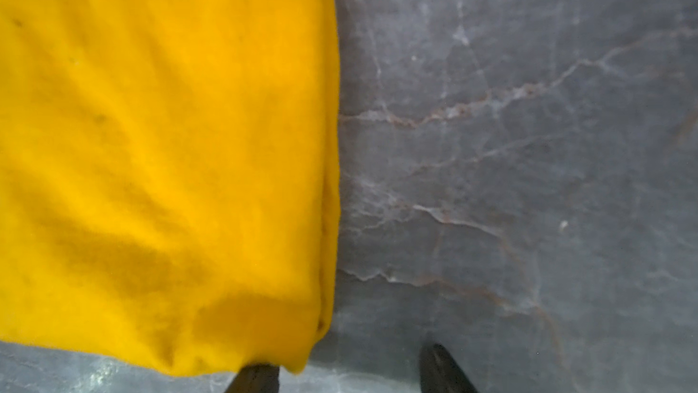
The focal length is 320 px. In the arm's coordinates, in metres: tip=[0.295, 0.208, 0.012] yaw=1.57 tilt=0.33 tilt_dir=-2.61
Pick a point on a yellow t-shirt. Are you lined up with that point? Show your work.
Yellow t-shirt: pixel (121, 60)
Where the gripper would land: (353, 351)
Error right in the image ~ -0.054 m
Error up in the image ~ 0.078 m
Image right, in the arm's axes = (cos(yaw), sin(yaw)) = (cos(1.57), sin(1.57)) = (0.001, 1.000)
Image up, in the arm's axes = (-sin(yaw), cos(yaw)) = (-1.000, 0.001)
Move = error right * image right + error up * image up = -0.054 * (0.001, 1.000) + 0.078 * (-1.000, 0.001) = (-0.078, -0.054) m
Goal = tip + move = (0.295, 0.208) + (-0.078, -0.054) = (0.217, 0.154) m
Distance to move = sqrt((-0.078)**2 + (-0.054)**2) = 0.095 m
Lined up (within 0.02 m)? 0.095 >= 0.02, so no
